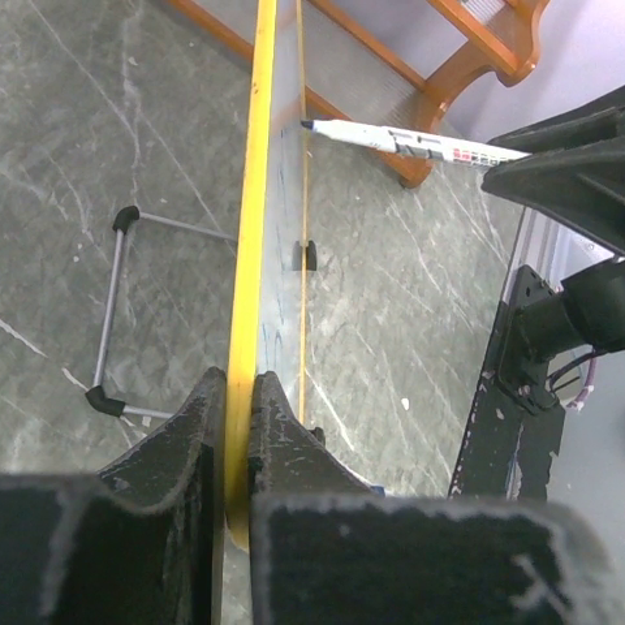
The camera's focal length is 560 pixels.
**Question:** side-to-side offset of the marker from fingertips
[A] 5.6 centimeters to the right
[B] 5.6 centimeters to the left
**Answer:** [A]

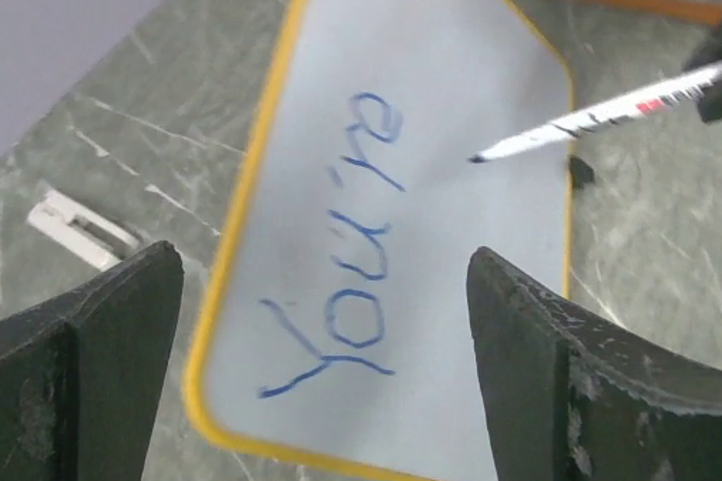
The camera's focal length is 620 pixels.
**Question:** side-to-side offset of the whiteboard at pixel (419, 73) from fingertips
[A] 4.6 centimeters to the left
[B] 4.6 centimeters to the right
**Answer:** [B]

